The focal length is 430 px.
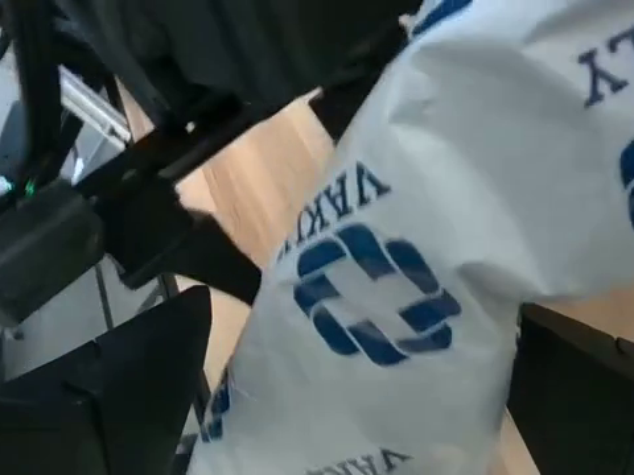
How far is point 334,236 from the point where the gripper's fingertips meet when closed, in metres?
0.034

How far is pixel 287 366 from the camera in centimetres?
9.2

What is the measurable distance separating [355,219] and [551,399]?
0.049m

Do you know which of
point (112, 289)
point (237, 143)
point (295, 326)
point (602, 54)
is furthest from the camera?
point (112, 289)

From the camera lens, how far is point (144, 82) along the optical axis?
0.353ft

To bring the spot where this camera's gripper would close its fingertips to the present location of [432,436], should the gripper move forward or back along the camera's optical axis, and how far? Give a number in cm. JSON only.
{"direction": "back", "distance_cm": 2.2}

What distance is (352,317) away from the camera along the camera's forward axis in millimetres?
83

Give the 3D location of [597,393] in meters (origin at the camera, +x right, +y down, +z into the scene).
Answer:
(0.045, 0.025, 0.068)

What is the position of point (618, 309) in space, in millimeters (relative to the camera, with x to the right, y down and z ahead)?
(94, 22, 133)

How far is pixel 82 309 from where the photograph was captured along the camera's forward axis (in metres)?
2.524

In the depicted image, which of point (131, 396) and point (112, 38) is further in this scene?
point (112, 38)

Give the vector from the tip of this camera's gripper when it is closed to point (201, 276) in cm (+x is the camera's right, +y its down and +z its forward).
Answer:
(-4.3, -0.7, 1.6)

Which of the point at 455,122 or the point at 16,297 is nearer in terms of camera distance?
the point at 455,122

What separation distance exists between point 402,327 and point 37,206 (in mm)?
87

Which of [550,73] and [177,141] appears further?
[177,141]

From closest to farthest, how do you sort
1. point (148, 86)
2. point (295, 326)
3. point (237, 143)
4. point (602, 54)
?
point (602, 54) < point (295, 326) < point (148, 86) < point (237, 143)

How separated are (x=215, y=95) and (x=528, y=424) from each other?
0.112 metres

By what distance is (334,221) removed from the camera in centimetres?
8.1

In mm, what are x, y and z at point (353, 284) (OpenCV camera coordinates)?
(7, 9, 82)

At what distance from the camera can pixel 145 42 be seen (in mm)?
99

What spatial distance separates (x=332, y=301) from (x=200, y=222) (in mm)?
54

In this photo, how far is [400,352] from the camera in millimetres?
83

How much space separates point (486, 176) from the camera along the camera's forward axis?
0.241 feet

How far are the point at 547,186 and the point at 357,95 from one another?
0.090 metres

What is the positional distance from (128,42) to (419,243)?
0.081m

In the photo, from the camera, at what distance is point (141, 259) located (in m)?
0.112

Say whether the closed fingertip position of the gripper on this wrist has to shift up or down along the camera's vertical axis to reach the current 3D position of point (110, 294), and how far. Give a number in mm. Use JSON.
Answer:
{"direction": "down", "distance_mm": 294}
